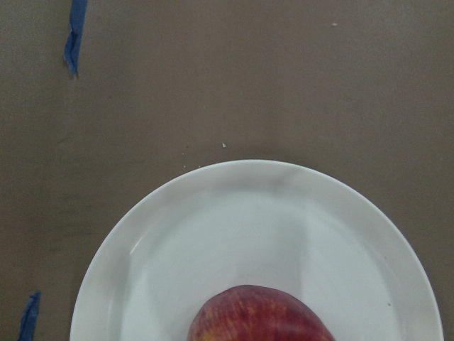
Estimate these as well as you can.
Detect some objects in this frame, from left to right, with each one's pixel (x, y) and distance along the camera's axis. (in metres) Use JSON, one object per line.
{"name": "blue tape strip", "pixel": [28, 320], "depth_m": 0.184}
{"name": "blue tape strip", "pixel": [68, 56], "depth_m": 0.202}
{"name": "red apple", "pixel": [243, 312], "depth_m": 0.127}
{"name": "white plate", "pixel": [301, 231], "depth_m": 0.181}

